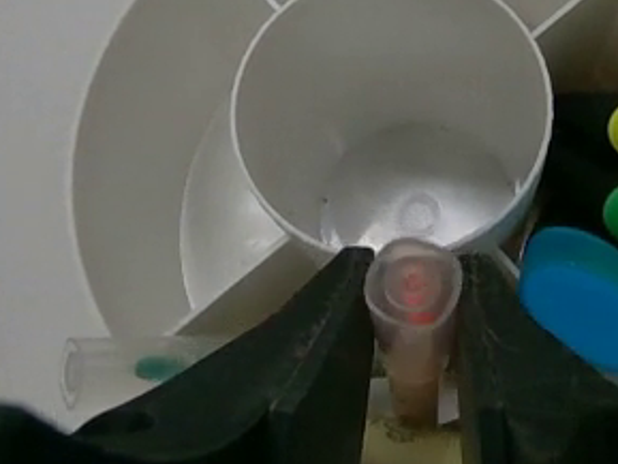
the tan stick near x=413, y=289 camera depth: 0.129 metres
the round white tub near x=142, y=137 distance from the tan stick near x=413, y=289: 0.105 metres
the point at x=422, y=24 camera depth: 0.177 metres
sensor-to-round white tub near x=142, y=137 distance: 0.212 metres
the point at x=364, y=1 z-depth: 0.173 metres
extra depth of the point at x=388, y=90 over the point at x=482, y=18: 0.031 metres
